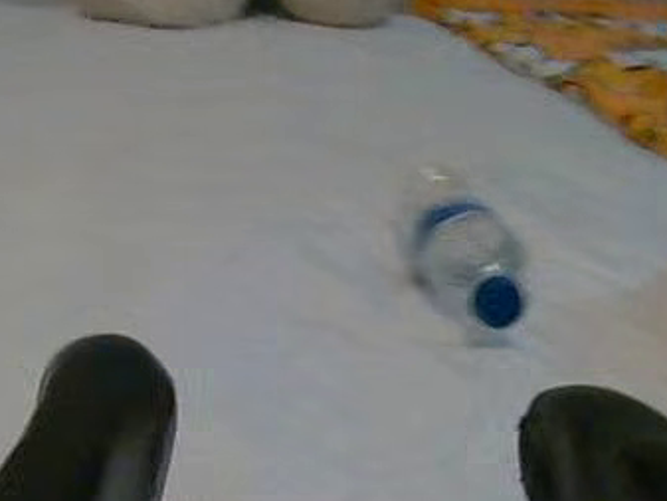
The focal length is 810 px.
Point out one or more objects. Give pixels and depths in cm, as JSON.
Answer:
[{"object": "bottle", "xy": [460, 248], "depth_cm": 51.0}]

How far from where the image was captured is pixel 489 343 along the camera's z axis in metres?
0.489

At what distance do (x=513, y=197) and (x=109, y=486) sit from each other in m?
0.668

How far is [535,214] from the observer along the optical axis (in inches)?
26.72

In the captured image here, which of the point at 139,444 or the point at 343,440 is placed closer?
the point at 139,444

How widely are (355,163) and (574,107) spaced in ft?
1.186

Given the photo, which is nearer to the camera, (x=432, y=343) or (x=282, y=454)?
(x=282, y=454)

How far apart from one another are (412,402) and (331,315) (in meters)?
0.092

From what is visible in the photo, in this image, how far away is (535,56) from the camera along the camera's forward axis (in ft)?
3.794

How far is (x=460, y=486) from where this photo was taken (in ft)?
1.253

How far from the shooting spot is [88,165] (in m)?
0.686

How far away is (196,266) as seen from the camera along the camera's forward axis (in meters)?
0.542

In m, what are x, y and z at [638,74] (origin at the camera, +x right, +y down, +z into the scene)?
(0.390, -0.223, 1.092)

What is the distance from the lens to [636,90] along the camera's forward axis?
101.6cm

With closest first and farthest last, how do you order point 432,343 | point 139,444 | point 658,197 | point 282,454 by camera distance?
point 139,444
point 282,454
point 432,343
point 658,197

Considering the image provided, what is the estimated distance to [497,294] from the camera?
46.9 centimetres

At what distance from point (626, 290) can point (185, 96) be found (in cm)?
51.8

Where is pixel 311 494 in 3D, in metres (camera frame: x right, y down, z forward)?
(-0.010, 0.113, 0.365)
